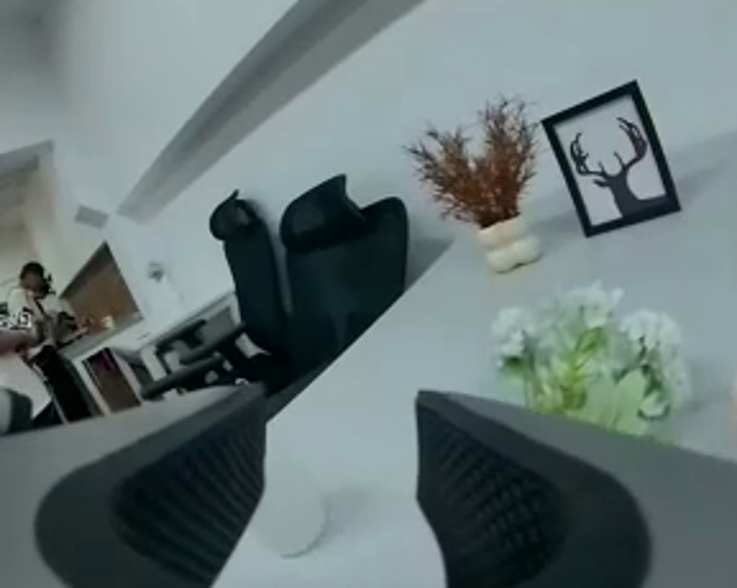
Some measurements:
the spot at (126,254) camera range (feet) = 7.9
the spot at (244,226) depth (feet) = 4.7
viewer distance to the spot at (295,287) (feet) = 4.0
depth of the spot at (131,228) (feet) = 7.7
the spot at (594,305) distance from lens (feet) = 0.8
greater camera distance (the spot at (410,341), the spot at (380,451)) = spot at (410,341)
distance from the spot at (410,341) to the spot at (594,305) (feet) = 1.1
